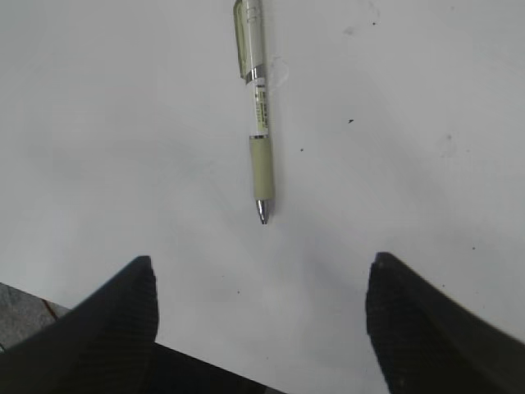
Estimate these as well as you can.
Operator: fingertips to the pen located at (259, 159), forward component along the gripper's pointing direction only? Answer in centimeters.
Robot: 12.7 centimeters
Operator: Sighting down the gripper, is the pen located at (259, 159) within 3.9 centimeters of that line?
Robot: yes
